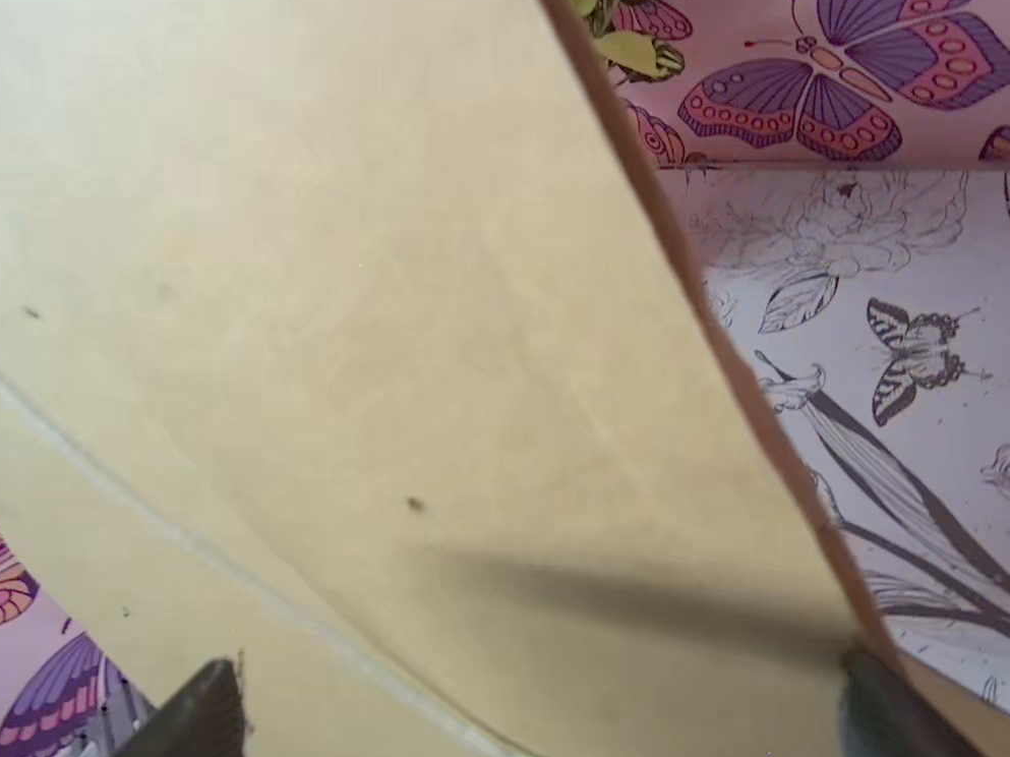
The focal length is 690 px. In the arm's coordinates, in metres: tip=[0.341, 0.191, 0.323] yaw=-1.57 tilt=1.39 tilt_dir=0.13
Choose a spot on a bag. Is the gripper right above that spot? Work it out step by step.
Bag: pixel (213, 236)
Spot straight below the gripper: below the picture
Error right in the picture ≈ -0.019 m
Error up in the picture ≈ 0.045 m
Picture right, in the arm's axes = (cos(yaw), sin(yaw)) = (cos(-1.57), sin(-1.57)) = (0.001, -1.000)
Picture up, in the arm's axes = (-sin(yaw), cos(yaw)) = (1.000, 0.001)
Move = error right * picture right + error up * picture up = -0.019 * (0.001, -1.000) + 0.045 * (1.000, 0.001) = (0.045, 0.019) m
Target = tip + move = (0.341, 0.191) + (0.045, 0.019) = (0.386, 0.210) m
Distance to move = sqrt(0.045^2 + 0.019^2) = 0.049 m
Lined up (within 0.02 m)? 0.049 >= 0.02, so no
